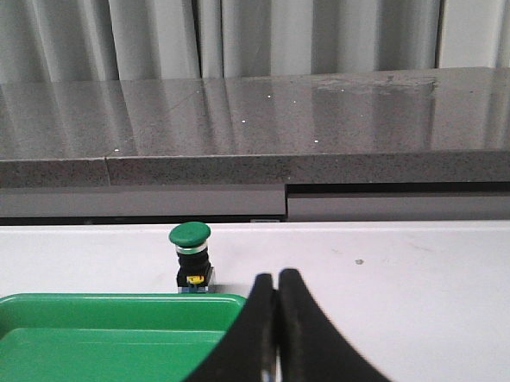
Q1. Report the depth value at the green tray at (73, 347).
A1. ~0.372 m

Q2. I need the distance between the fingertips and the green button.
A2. ~0.289 m

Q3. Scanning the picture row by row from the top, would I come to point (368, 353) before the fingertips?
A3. No

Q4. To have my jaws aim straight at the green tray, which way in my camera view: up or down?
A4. Down

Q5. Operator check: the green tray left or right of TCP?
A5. Left

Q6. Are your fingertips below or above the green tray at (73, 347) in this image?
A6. Above

